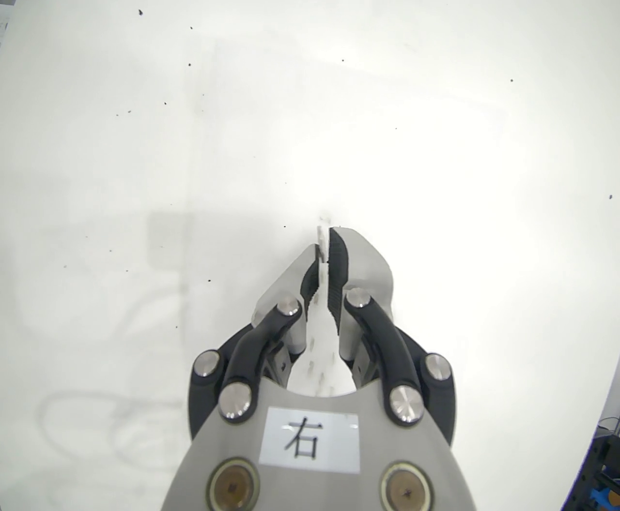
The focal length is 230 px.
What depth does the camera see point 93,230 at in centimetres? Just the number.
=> 12.2
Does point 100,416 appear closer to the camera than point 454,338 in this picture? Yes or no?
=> yes
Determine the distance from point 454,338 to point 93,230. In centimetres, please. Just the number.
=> 24.0
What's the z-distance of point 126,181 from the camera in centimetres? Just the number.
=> 12.4
